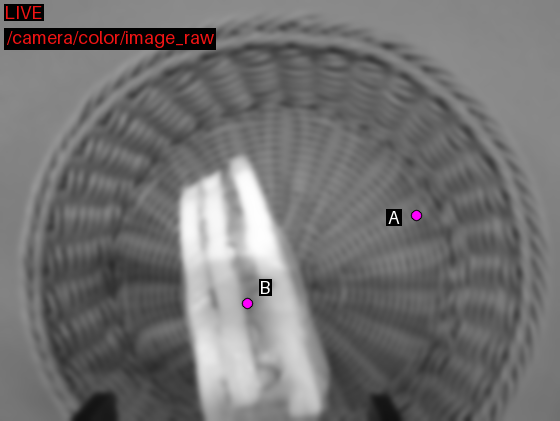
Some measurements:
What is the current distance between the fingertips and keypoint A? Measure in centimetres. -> around 16.6 centimeters
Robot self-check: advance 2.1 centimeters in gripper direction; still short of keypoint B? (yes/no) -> yes
